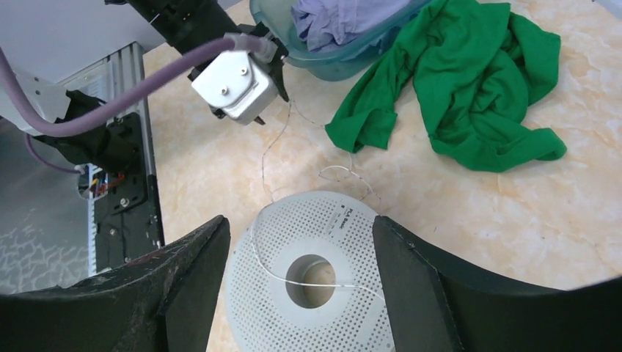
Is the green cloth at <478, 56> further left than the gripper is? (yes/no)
no
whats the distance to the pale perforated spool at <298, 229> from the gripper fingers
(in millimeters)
Roughly 209 millimeters.
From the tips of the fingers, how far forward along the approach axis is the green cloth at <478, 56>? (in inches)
11.1 inches.
